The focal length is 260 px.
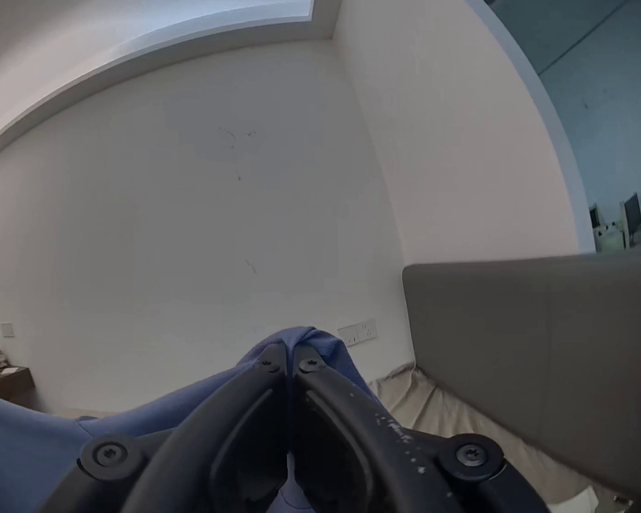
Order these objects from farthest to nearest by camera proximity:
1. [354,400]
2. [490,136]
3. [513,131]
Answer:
[490,136] > [513,131] > [354,400]

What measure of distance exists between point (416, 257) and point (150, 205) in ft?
3.976

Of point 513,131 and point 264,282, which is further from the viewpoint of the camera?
point 264,282

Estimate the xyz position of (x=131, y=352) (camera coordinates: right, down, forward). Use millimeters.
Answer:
(-866, 477, 948)

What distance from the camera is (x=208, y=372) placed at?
1.009 m

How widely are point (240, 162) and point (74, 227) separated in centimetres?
96.8

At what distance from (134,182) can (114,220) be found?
211mm

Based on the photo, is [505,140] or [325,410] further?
[505,140]

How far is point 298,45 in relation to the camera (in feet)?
3.795

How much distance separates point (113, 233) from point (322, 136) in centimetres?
111.8

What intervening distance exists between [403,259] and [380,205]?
27.0cm

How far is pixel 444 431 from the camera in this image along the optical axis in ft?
2.132

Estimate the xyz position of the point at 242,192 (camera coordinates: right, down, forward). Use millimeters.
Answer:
(-341, -280, 1072)

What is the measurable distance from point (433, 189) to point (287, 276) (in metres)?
0.670

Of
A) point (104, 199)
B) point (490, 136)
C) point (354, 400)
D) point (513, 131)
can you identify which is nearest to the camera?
point (354, 400)

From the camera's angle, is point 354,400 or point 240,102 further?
point 240,102

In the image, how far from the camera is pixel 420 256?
1.034m

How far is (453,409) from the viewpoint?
2.430 ft

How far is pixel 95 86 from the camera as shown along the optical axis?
891 millimetres

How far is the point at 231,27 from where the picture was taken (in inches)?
37.71

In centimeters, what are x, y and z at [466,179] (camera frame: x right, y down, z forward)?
(43.4, -21.4, 66.8)

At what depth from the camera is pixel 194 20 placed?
3.195 feet

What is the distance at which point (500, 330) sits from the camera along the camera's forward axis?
1.836 ft
